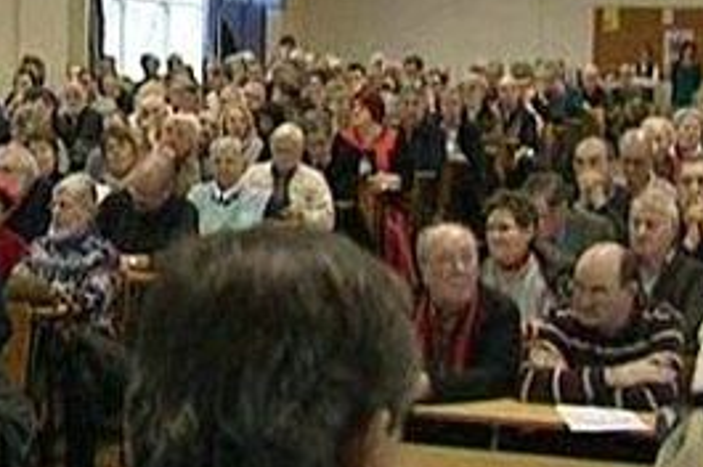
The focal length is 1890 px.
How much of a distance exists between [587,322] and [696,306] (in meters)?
0.77

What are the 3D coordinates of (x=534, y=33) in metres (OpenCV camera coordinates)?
(2.13, -2.34, 22.45)

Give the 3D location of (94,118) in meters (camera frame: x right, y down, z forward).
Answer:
(-1.54, -0.69, 11.28)

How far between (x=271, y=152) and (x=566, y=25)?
44.5ft

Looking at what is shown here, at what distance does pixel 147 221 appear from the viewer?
24.2 feet

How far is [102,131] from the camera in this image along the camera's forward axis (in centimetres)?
998

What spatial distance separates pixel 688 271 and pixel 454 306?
1.05 m

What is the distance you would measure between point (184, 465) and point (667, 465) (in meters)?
2.81

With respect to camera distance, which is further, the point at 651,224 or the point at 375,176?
the point at 375,176

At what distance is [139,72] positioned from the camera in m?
17.0

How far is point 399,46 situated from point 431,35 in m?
0.44

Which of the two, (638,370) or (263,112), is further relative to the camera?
(263,112)

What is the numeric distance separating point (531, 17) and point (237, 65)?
935 centimetres

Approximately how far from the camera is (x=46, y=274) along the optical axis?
626 cm

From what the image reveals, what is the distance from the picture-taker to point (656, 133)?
801 centimetres

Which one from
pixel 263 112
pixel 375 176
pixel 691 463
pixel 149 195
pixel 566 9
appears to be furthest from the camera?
pixel 566 9

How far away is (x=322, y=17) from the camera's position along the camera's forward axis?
76.6 feet

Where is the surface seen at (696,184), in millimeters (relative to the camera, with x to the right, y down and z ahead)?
(1141, -161, 6385)

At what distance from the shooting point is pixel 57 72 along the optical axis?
15546 mm

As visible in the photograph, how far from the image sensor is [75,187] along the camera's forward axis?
6405mm

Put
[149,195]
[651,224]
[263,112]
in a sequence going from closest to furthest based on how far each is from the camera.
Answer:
[651,224] < [149,195] < [263,112]

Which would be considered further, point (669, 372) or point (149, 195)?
point (149, 195)

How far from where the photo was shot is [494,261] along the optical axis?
5465mm
